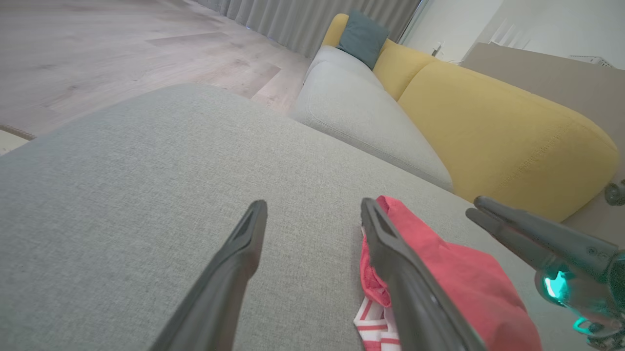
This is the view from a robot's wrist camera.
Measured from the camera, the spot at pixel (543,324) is 30.2 centimetres away.
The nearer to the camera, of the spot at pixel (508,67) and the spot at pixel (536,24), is the spot at pixel (508,67).
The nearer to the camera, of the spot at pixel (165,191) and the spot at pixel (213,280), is the spot at pixel (213,280).
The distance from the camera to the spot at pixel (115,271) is 16.0 centimetres.
